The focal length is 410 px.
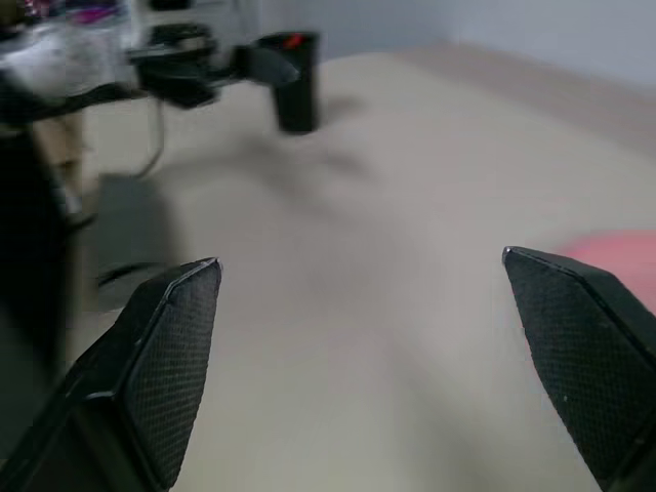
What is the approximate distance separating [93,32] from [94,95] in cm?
5.3

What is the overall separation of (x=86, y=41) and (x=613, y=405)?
1.413 ft

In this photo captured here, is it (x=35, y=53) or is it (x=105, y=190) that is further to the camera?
(x=105, y=190)

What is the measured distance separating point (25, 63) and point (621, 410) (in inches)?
18.25

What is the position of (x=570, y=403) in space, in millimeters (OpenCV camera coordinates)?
(46, 30, 75)

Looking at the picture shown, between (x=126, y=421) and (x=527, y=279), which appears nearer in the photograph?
(x=126, y=421)

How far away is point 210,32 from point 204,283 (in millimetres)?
329

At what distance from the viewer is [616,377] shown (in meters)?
0.063

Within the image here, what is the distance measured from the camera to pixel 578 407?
2.85 inches

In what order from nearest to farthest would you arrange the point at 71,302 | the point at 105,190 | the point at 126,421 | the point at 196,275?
the point at 126,421, the point at 196,275, the point at 71,302, the point at 105,190

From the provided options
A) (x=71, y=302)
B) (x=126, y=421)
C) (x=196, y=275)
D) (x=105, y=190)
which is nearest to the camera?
(x=126, y=421)

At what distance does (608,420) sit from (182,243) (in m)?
0.365

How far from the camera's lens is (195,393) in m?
0.079

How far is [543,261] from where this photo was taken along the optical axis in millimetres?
85

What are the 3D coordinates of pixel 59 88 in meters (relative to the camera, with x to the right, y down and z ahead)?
(-0.240, -0.141, 0.363)

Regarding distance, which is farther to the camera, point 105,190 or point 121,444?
point 105,190

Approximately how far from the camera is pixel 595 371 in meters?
0.068

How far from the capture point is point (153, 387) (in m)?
0.063

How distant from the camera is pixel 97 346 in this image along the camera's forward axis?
62mm

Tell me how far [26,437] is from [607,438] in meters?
0.086

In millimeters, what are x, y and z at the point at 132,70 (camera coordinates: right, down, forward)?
(-165, -150, 345)

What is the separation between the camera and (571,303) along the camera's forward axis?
2.92 inches

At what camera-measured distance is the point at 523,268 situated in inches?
3.64
